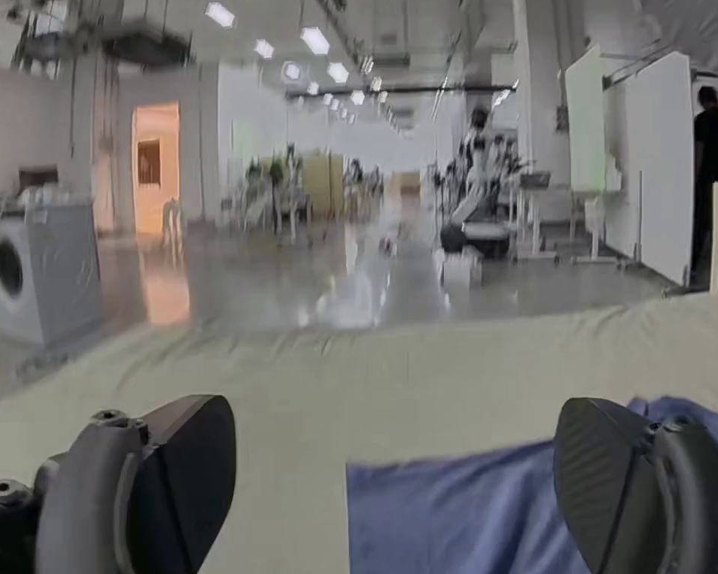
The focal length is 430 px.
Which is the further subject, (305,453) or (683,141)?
(683,141)

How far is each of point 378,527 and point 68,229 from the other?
2568 millimetres

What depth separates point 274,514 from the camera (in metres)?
0.539

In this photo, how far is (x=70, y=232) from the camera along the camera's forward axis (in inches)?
88.94

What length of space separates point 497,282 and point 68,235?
316.1 centimetres

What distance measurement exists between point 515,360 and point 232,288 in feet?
10.349

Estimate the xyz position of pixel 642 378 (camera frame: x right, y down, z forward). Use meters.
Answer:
(0.584, 0.218, 0.767)

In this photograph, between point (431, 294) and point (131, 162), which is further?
point (131, 162)

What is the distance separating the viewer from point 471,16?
6531mm

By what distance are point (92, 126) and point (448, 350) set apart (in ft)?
25.060

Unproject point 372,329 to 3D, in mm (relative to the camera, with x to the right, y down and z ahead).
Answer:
(36, 123, 1226)

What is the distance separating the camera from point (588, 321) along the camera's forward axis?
1124 millimetres

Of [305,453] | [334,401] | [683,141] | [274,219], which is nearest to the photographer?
[305,453]

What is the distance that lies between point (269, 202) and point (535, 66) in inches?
181.52

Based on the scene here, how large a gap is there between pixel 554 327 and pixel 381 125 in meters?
6.927

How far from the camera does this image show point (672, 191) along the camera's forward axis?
2566 mm

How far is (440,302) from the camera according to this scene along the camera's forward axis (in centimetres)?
304.2

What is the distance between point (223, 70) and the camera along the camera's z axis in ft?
21.540

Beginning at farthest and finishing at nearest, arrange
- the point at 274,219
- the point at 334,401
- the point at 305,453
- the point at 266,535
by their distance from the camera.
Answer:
1. the point at 274,219
2. the point at 334,401
3. the point at 305,453
4. the point at 266,535

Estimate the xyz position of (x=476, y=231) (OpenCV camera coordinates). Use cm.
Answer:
(116.4, -53.5, 410.6)

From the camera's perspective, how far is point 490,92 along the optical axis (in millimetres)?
6653

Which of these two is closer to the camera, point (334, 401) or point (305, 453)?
point (305, 453)

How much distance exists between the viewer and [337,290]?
3560 millimetres
